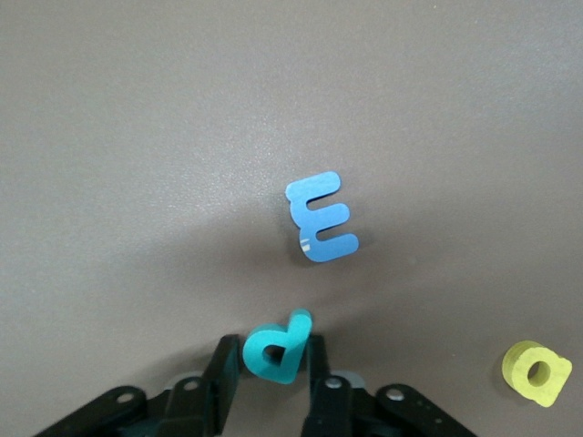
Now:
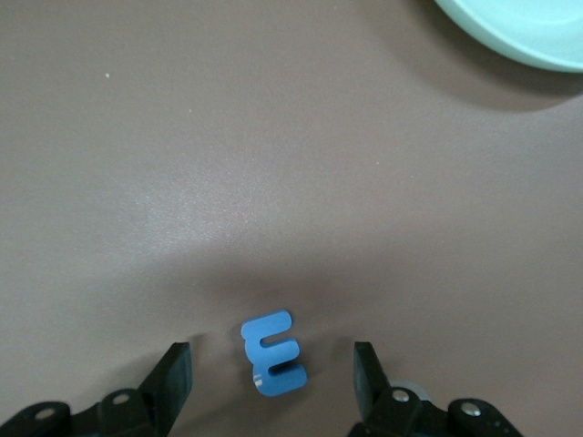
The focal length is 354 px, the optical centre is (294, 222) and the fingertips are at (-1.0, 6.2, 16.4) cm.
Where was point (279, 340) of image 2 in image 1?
[327, 203]
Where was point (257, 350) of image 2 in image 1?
[303, 213]
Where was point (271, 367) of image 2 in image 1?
[318, 231]
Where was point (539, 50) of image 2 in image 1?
out of view
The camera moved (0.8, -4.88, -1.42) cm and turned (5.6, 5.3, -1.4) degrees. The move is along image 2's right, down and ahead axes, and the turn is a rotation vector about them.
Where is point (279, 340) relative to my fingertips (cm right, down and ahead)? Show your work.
Match in image 1: (327, 203)
Lens distortion: small
With the camera's turn undone = (327, 203) rotated by (-5.6, -5.3, 1.4) degrees = (294, 238)
Shift in y = 238 - 340 = -102 px
Pixels from centre = 238 - 222 = 16 px
Depth = (focal length × move down - pixels from centre × move ahead) / shift = (354 × (-4.88) - 16 × (-1.42)) / (-102) = (-1727.52 - (-22.72)) / (-102) = -1704.8 / (-102) = 16.7 cm
Right of the camera = (x - centre x) × depth / focal length = (279 - 294) × 16.7 / 354 = -0.7 cm
Down from the camera = (y - centre y) × depth / focal length = (340 - 222) × 16.7 / 354 = 5.6 cm
Offset = (right, down, depth) - fingertips = (-0.7, 5.6, 16.7) - (-1.0, 6.2, 16.4) = (0.3, -0.6, 0.3) cm
Between the fingers? yes
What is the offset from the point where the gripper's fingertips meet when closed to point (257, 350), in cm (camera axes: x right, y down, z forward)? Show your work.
Match in image 1: (303, 213)
Lens distortion: small
With the camera's turn undone = (303, 213) rotated by (-5.6, -5.3, 1.4) degrees = (270, 248)
Shift in y = 248 - 350 = -102 px
Pixels from centre = 248 - 222 = 26 px
Depth = (focal length × move down - pixels from centre × move ahead) / shift = (354 × (-4.88) - 26 × (-1.42)) / (-102) = (-1727.52 - (-36.92)) / (-102) = -1690.6 / (-102) = 16.6 cm
Right of the camera = (x - centre x) × depth / focal length = (257 - 294) × 16.6 / 354 = -1.7 cm
Down from the camera = (y - centre y) × depth / focal length = (350 - 222) × 16.6 / 354 = 6.0 cm
Offset = (right, down, depth) - fingertips = (-1.7, 6.0, 16.6) - (-1.0, 6.2, 16.4) = (-0.7, -0.2, 0.2) cm
Between the fingers? yes
